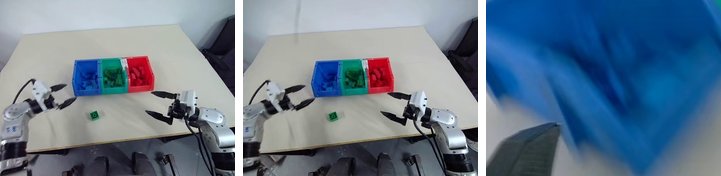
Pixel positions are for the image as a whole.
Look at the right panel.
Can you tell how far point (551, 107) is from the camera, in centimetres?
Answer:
Approximately 17.4 cm.
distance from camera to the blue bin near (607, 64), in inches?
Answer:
I'd estimate 9.0 in.
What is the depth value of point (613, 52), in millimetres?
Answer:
I'd say 239 mm.
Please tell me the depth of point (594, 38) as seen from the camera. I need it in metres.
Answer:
About 0.257 m.
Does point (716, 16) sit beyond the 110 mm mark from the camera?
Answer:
Yes.
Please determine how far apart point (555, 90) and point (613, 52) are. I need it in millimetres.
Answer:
It's about 97 mm.
